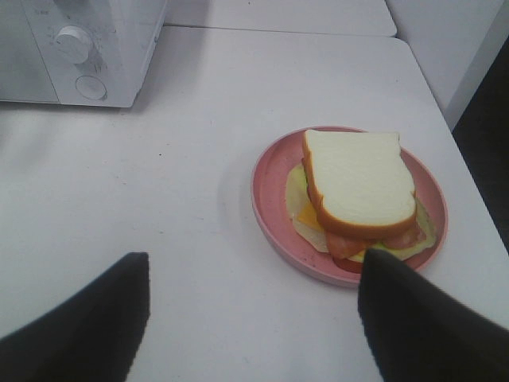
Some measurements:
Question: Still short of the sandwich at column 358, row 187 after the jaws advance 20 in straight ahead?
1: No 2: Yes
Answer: 1

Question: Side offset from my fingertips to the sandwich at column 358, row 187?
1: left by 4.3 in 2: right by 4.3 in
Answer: 2

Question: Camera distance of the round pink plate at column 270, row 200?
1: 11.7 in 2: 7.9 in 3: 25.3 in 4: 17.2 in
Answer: 4

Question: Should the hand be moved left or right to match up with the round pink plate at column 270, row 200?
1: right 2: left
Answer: 1

